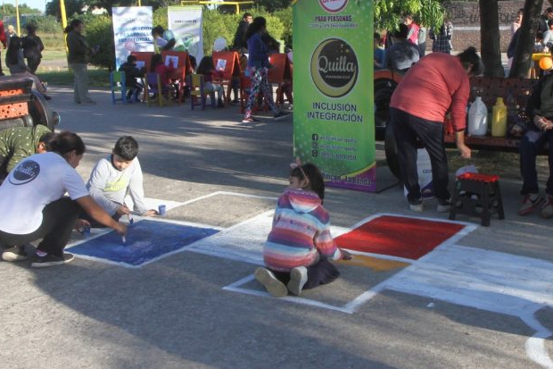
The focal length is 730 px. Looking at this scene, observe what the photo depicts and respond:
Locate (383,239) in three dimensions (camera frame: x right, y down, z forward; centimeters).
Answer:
(94, 49, 635)

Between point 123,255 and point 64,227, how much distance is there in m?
0.55

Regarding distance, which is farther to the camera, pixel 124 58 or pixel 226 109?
pixel 124 58

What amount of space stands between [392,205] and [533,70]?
406 inches

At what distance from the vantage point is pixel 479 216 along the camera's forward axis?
6810mm

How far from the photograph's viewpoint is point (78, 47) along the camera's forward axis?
16542 mm

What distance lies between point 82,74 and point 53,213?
39.4 ft

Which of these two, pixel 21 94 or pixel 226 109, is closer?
pixel 21 94

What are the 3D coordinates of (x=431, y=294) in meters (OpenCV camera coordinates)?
(1.09, 0.77, 5.06)

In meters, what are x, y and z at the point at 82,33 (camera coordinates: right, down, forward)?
(-4.42, -3.46, 17.07)

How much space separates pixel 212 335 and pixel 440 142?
138 inches

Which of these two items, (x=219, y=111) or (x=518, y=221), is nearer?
(x=518, y=221)

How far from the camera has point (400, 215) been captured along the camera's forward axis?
711cm

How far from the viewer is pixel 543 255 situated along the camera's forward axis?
5775 mm

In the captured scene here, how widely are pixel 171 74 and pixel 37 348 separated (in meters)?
12.4

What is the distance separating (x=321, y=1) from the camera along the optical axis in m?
7.88

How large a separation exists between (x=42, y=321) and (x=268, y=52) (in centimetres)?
1025

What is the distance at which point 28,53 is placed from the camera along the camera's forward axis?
14791mm

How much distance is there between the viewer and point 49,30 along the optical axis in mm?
55861

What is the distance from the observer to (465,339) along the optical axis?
4.37m

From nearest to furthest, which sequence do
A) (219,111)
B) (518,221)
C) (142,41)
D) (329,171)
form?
(518,221)
(329,171)
(219,111)
(142,41)

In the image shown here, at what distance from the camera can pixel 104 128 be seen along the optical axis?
13210mm

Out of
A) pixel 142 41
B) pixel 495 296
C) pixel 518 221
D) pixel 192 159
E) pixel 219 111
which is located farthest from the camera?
pixel 142 41
